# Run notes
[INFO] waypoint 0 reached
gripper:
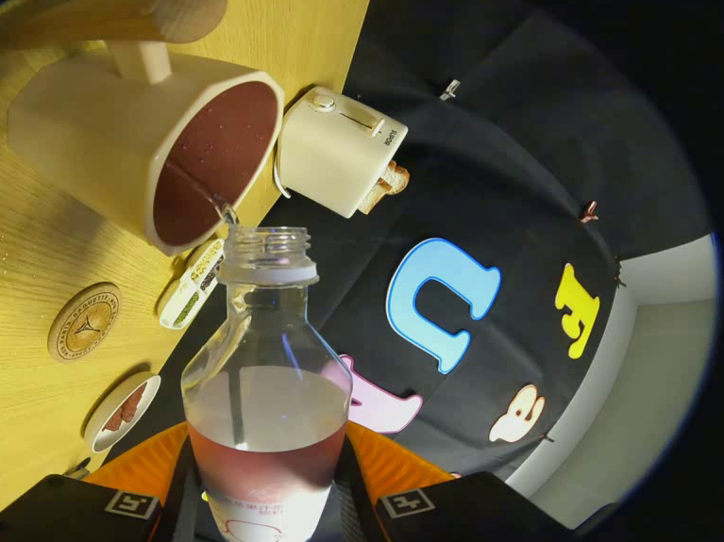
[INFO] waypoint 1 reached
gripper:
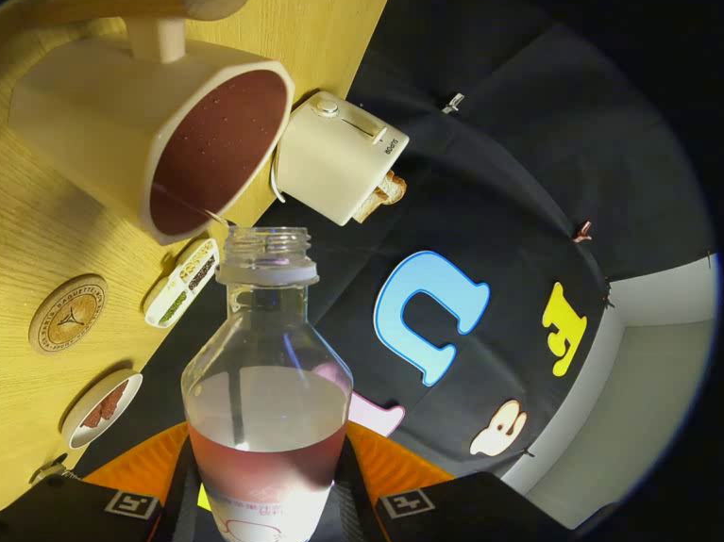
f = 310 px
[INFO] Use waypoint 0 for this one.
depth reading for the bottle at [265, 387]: 8.2 cm
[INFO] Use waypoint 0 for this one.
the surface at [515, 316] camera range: 88.4 cm
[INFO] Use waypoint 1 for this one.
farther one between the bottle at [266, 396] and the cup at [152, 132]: the bottle
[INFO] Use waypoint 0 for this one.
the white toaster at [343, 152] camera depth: 38.9 cm
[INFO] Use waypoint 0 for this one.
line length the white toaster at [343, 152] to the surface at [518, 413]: 104.1 cm
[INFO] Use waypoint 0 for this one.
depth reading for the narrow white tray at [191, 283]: 36.8 cm
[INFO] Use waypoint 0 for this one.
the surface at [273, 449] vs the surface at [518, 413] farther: the surface at [518, 413]
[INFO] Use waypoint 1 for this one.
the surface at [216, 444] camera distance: 7.7 cm
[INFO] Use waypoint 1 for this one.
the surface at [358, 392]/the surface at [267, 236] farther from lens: the surface at [358, 392]
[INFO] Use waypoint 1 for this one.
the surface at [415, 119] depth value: 89.4 cm
